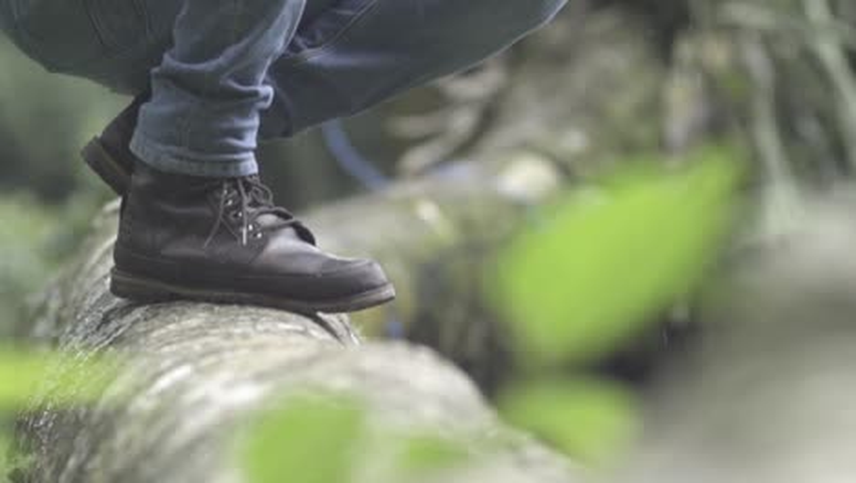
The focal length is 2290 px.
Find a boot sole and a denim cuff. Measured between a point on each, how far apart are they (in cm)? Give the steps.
Boot sole: pixel (242, 299), depth ≈ 233.3 cm
Denim cuff: pixel (189, 160), depth ≈ 228.0 cm
Difference across the image ≈ 14.8 cm
Depth difference = 233.3 - 228.0 = 5.3 cm
Straight-line distance = sqrt(difference across the image^2 + depth difference^2) = sqrt(14.8^2 + 5.3^2) = 15.7 cm
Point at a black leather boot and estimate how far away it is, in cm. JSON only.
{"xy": [229, 247], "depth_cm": 233.2}
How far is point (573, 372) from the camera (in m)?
1.241
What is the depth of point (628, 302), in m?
1.209
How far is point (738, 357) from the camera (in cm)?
117.7
